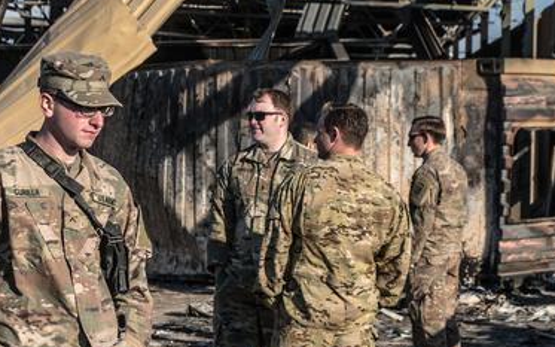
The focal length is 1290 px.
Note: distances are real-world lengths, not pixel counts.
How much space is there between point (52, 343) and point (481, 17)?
71.5 feet

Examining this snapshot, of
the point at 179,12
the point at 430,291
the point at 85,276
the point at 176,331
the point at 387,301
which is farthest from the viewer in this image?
the point at 179,12

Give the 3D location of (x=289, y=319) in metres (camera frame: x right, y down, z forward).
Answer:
(0.06, 0.69, 6.12)

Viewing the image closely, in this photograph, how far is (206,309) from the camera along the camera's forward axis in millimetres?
13185

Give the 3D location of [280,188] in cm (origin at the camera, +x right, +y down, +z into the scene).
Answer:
(1, 7, 618)

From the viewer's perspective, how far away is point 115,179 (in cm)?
420

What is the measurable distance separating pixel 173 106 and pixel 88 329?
11.7 meters

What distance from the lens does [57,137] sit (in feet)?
13.3

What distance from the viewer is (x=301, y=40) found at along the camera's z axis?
1979 cm

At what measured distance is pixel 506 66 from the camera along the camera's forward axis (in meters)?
15.1

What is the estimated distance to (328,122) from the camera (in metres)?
6.22

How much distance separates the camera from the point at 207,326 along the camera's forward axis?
39.7ft

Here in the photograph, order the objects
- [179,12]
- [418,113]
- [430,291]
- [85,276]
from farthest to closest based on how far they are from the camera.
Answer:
[179,12] > [418,113] > [430,291] > [85,276]

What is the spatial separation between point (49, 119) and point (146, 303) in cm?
68

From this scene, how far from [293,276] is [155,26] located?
3733mm

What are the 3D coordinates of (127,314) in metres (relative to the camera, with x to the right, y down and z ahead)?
(-0.48, 0.45, 4.11)

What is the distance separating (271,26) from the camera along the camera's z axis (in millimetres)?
17173

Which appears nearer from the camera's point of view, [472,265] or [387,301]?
[387,301]

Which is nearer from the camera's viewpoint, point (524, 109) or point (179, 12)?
point (524, 109)

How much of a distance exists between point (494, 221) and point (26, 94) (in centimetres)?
767

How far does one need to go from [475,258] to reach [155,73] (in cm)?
437

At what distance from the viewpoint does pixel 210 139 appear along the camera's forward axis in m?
15.3

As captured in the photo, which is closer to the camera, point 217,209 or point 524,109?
point 217,209
